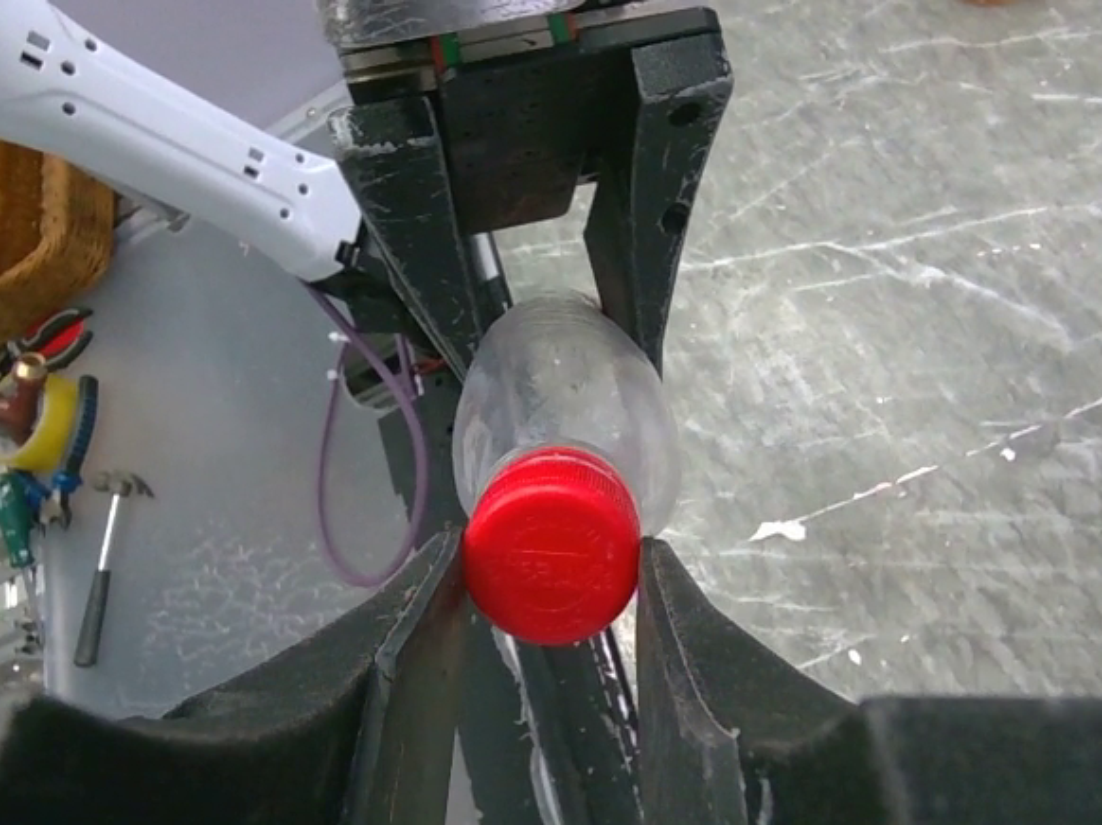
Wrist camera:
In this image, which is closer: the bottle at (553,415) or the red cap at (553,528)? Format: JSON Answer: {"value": "red cap"}
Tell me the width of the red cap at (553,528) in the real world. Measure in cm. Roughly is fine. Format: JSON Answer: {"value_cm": 3}
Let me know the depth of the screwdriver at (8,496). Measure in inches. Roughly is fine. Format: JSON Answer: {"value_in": 29}
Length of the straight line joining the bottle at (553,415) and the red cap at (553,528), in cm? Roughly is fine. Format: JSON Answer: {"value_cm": 5}
